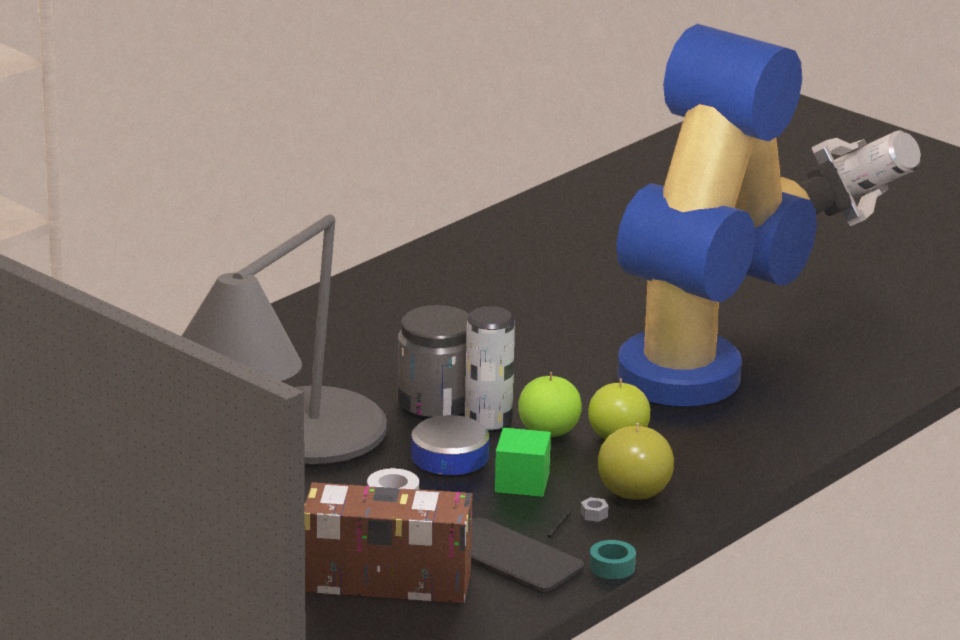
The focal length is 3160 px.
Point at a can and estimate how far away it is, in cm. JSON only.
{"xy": [879, 162], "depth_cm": 385.0}
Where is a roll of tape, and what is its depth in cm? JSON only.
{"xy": [612, 559], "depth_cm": 324.5}
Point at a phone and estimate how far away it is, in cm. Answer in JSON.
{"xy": [520, 557], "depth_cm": 326.7}
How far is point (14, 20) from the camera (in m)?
7.238
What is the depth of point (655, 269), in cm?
354.5
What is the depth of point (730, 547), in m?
5.167
